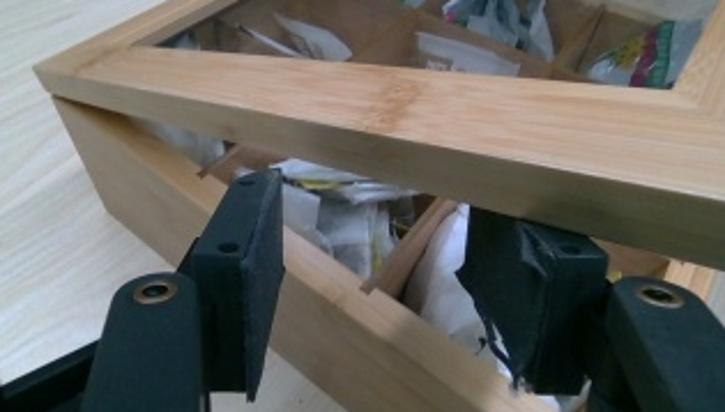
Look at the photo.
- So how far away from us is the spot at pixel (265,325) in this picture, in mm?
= 86
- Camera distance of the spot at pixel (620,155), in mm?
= 79
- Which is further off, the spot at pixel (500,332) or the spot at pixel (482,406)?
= spot at pixel (482,406)
